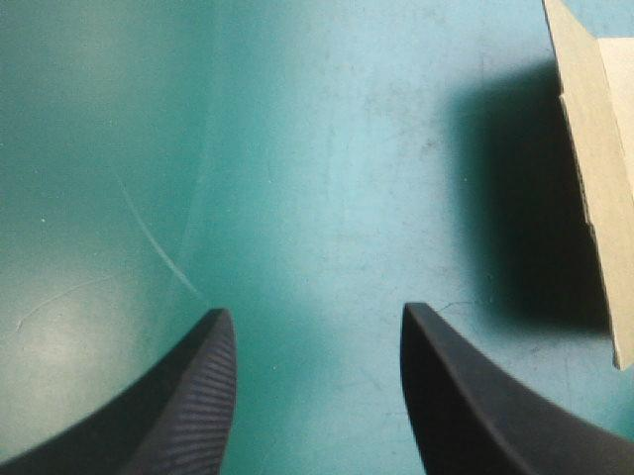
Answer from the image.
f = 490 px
From the camera, how far is pixel column 463, row 261?

27.3 centimeters.

Distance from pixel column 632, row 45 to pixel column 544, row 85?

6.6 centimeters.

Which has the larger depth value, pixel column 544, row 85 or pixel column 54, row 319?

Pixel column 544, row 85.

please estimate depth for pixel column 139, row 46

28.5 centimeters.

Pixel column 578, row 371 or pixel column 632, row 45: which one is nearer the camera?

Pixel column 578, row 371.

Compute the depth of pixel column 310, row 239 in camera coordinates.

27.0 centimeters.

How far is pixel column 54, row 319 located from pixel column 578, row 371?

27.6 centimeters.

